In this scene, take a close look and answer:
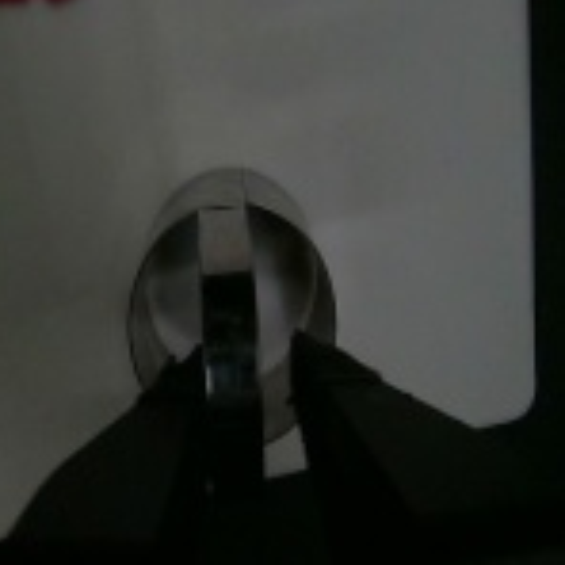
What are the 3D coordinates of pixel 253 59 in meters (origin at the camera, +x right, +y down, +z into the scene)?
(-0.009, -0.051, 0.185)

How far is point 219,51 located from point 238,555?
13.7 centimetres

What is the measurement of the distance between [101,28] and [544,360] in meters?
0.171

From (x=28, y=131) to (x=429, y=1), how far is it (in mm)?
127

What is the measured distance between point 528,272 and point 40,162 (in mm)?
164

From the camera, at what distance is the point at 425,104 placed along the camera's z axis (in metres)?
0.194

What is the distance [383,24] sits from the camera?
0.613 ft

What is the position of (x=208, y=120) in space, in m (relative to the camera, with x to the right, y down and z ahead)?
(-0.024, -0.038, 0.187)

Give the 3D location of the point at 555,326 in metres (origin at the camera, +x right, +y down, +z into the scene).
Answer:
(0.094, 0.012, 0.217)

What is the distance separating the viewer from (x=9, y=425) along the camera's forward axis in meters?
0.202

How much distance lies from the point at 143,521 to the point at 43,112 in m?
0.134

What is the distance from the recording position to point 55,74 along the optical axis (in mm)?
178

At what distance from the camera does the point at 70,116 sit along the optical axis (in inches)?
7.14

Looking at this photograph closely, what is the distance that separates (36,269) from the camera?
19.1 cm

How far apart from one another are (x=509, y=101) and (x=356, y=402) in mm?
121

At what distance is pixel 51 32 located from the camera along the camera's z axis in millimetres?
175

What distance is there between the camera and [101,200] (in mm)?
188

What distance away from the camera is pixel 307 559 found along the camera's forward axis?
0.748 ft
